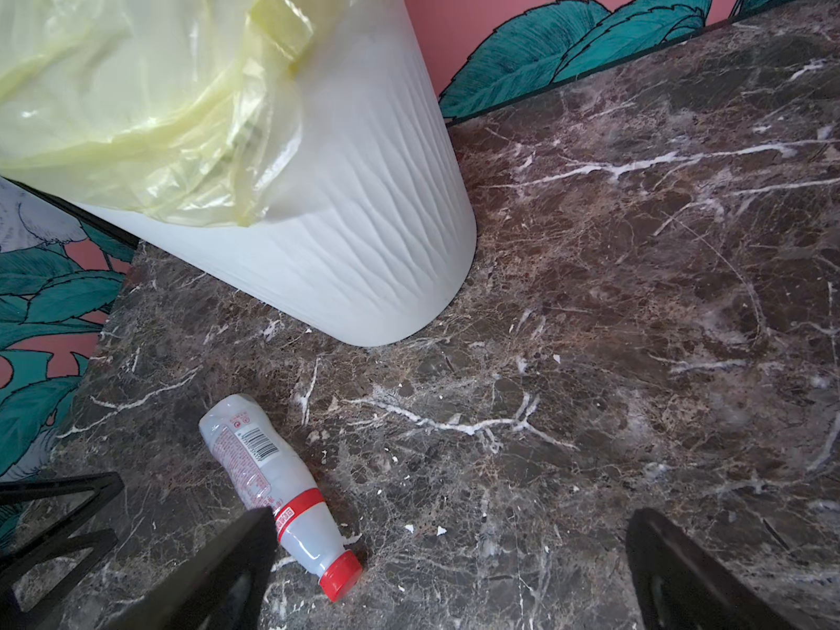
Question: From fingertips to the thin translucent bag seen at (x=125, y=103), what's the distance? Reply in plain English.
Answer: Straight-line range from the fingertips to the thin translucent bag seen at (x=125, y=103): 18.6 centimeters.

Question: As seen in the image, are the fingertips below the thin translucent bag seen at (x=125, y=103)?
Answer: Yes.

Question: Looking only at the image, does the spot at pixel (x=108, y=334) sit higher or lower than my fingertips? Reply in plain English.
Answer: The spot at pixel (x=108, y=334) is higher in the image.

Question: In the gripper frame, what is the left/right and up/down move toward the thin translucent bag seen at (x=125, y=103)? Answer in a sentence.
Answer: The gripper should go 12.7 centimeters to the left and 9.8 centimeters up.

